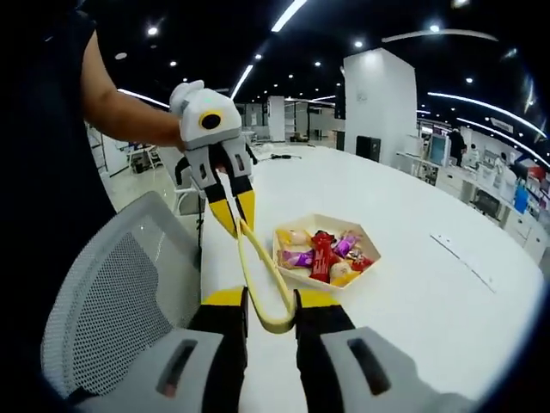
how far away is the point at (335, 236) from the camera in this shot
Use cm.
Approximately 38.9 cm.
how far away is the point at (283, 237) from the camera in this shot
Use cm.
Approximately 35.6 cm.
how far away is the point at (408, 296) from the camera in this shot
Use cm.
Approximately 22.0 cm.
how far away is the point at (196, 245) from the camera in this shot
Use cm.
Approximately 37.6 cm.
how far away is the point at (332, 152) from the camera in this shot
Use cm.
Approximately 149.2 cm.
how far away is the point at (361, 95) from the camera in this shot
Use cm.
Approximately 248.6 cm.
